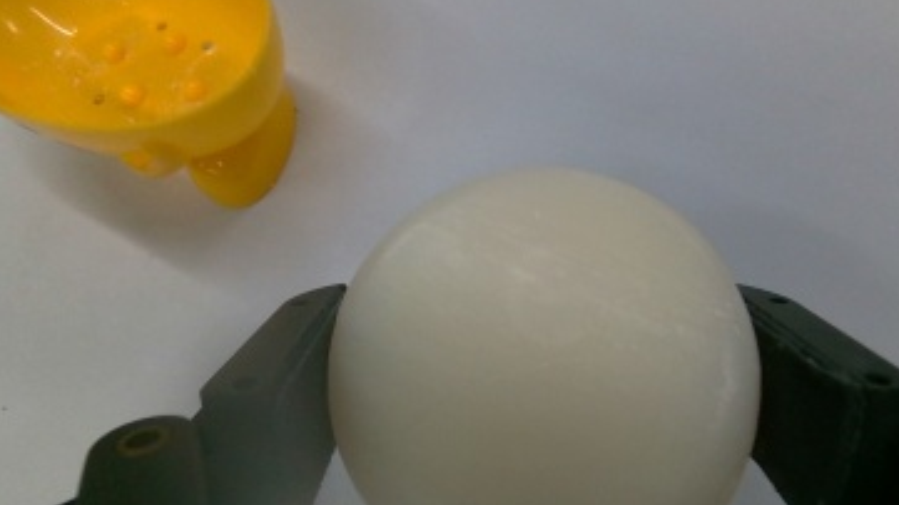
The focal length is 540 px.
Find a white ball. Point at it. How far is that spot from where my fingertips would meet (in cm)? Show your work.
Where the fingertips would meet: pixel (527, 317), depth ≈ 11.2 cm
White ball: pixel (546, 369), depth ≈ 7.2 cm
Ahead = object depth - fingertip depth = 7.2 - 11.2 = -4.0 cm
Right of the fingertips ≈ -0.1 cm
Down from the fingertips ≈ 0.5 cm
Total distance = √(ahead² + right² + down²) = √((-4.0)² + (-0.1)² + 0.5²) = 4.0 cm
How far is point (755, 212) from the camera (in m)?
0.158
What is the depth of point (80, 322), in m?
0.177
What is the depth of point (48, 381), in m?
0.172
